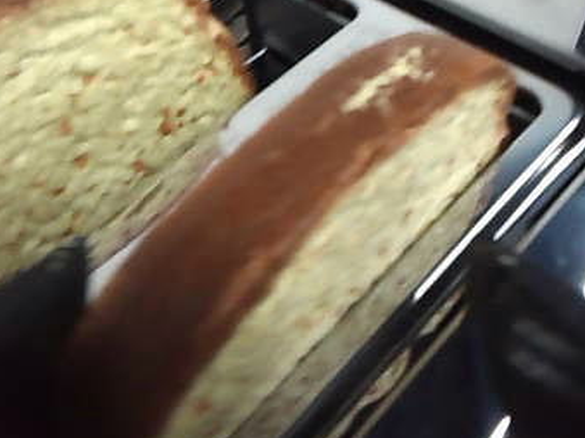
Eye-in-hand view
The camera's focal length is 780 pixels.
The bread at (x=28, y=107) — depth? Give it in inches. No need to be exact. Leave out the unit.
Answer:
6
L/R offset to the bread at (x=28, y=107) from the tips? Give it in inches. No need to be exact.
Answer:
left 2
